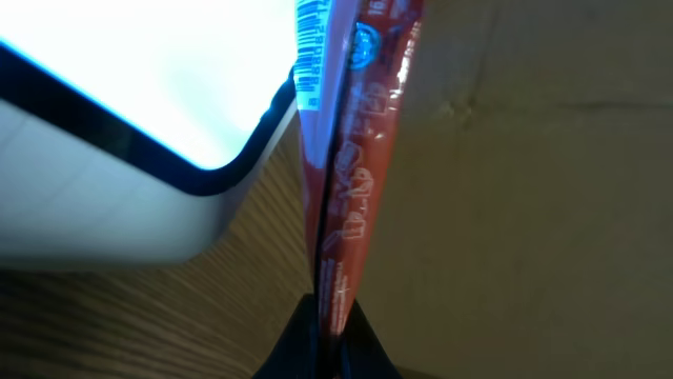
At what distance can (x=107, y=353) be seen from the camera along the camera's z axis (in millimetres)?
124

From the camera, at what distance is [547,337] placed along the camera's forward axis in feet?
1.244

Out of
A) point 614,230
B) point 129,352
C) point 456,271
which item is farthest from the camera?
point 456,271

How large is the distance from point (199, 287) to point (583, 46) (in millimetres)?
205

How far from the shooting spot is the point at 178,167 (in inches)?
2.71

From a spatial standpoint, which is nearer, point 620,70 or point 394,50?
point 394,50

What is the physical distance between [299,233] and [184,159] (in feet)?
0.663

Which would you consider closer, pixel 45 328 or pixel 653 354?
pixel 45 328

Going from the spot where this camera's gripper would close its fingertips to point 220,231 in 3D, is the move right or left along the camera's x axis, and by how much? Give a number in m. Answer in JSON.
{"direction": "left", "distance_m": 0.029}

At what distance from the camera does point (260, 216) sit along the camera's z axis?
216 millimetres

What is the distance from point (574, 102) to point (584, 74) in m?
0.016

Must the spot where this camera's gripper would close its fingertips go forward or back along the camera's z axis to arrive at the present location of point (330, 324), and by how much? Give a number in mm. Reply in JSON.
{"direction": "back", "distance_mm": 22}

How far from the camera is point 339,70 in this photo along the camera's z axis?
0.065 metres

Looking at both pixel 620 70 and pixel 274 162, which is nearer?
pixel 620 70

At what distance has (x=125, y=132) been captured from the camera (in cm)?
5.7

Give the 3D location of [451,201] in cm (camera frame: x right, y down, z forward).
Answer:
(8.5, 1.0, 24.3)

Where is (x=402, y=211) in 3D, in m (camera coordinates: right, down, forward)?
(0.054, 0.018, 0.267)

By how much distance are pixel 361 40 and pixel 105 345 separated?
5.36 inches

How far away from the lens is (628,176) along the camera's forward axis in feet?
0.617

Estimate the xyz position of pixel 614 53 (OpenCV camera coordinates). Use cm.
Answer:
(11.9, -5.7, 14.3)

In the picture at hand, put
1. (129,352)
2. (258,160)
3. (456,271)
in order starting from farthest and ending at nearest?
1. (456,271)
2. (129,352)
3. (258,160)

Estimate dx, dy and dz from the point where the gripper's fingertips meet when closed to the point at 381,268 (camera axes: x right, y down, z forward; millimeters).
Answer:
(50, 50, 262)

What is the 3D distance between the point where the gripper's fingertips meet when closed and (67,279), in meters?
0.087

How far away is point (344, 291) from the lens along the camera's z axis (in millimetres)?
72

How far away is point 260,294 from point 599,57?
8.60 inches

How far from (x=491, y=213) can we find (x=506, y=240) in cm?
3.7

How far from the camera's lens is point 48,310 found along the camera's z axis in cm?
10.5
